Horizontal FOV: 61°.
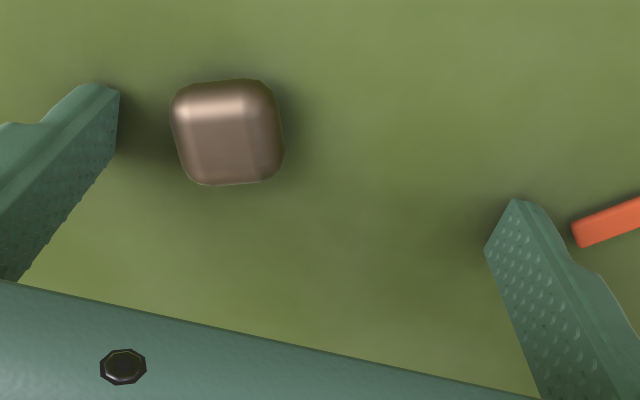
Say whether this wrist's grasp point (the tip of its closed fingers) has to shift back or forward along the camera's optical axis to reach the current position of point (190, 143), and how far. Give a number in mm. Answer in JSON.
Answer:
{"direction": "back", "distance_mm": 20}

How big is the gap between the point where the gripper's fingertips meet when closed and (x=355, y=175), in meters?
0.011

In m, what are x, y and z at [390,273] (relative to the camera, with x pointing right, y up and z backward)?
(0.023, -0.024, -0.173)

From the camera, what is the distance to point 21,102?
145mm

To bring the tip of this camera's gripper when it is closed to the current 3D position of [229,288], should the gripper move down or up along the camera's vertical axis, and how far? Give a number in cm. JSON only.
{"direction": "down", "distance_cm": 3.6}

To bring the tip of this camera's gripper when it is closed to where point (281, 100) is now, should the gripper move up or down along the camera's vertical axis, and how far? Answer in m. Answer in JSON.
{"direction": "up", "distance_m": 0.020}

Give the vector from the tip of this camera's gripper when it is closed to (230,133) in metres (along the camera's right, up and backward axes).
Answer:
(-0.021, 0.009, 0.022)

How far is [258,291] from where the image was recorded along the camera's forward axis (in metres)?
0.178

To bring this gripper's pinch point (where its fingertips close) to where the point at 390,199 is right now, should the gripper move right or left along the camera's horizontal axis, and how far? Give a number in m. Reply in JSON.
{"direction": "right", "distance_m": 0.022}

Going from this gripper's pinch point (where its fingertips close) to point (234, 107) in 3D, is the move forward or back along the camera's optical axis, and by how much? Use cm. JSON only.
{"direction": "back", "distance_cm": 2.5}

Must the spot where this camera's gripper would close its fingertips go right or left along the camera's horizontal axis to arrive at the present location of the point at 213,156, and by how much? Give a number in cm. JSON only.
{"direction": "left", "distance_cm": 2.5}

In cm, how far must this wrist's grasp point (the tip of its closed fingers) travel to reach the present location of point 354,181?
1.1

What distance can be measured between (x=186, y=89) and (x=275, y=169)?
0.097 ft

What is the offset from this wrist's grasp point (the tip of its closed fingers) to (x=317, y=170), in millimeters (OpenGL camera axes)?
(0, 2, -1)

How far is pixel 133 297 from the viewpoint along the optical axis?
0.181 m

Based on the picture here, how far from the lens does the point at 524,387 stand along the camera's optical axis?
0.654 ft

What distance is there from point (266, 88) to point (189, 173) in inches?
1.18

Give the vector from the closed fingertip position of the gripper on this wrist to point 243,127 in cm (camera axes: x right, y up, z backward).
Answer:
(-1.7, 1.1, 2.3)

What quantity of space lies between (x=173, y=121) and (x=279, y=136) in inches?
1.03

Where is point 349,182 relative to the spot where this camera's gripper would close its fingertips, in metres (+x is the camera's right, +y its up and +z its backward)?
(0.010, -0.002, -0.003)
